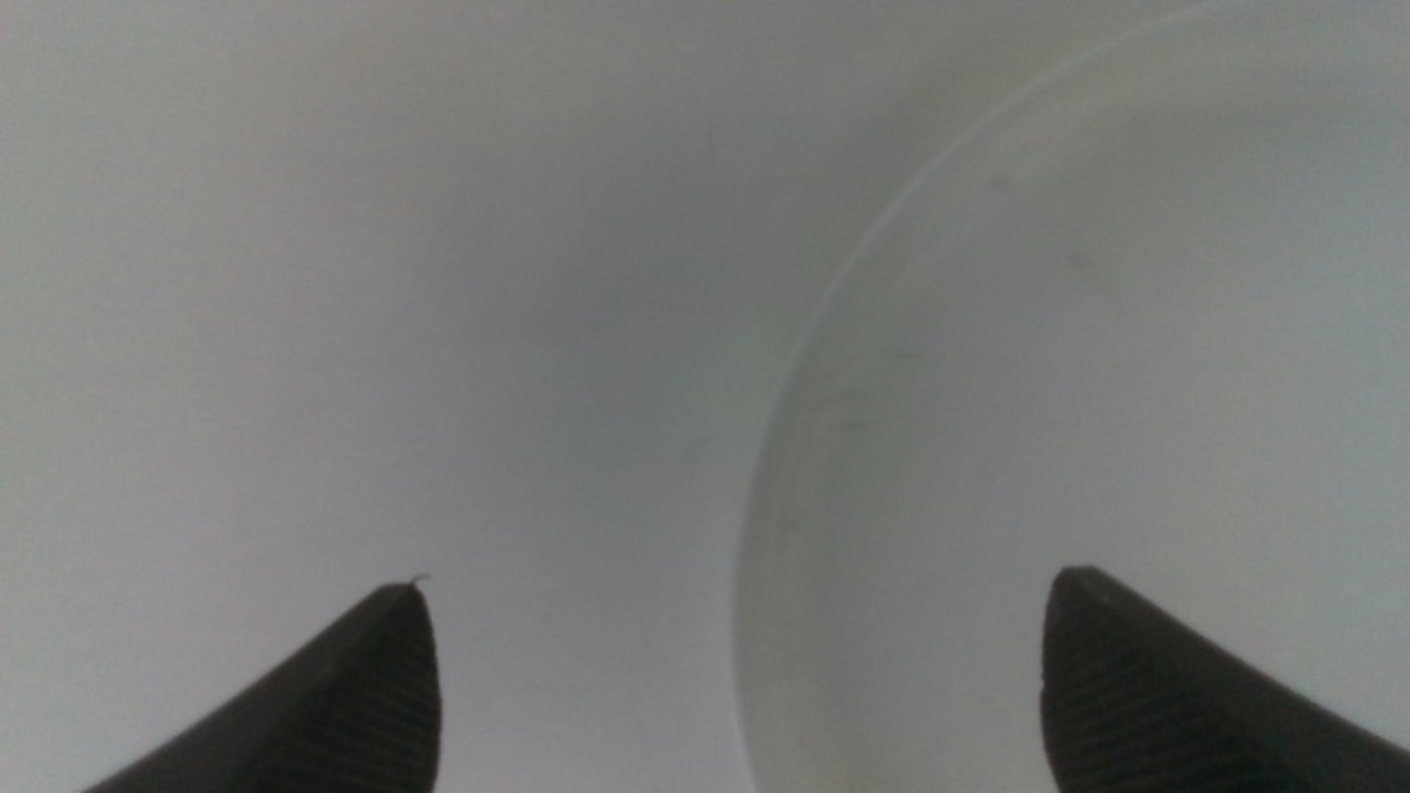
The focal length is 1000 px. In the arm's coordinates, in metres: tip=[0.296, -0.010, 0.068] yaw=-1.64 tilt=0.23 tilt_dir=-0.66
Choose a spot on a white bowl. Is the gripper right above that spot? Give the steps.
White bowl: pixel (1102, 397)
Going straight down, the gripper lands at: (688, 523)
Gap right in the picture ≈ 0.070 m
Gap up in the picture ≈ 0.020 m
Picture right, in the arm's axes = (cos(yaw), sin(yaw)) = (cos(-1.64), sin(-1.64)) = (-0.069, -0.998)
Picture up, in the arm's axes = (-sin(yaw), cos(yaw)) = (0.998, -0.069)
Move = gap right × picture right + gap up × picture up = 0.070 × (-0.069, -0.998) + 0.020 × (0.998, -0.069) = (0.015, -0.071) m
New position = tip + move = (0.296, -0.010) + (0.015, -0.071) = (0.311, -0.081) m
Distance to move = √(0.015² + (-0.071)²) = 0.073 m
Lined up (within 0.02 m)? 0.073 ≥ 0.02, so no
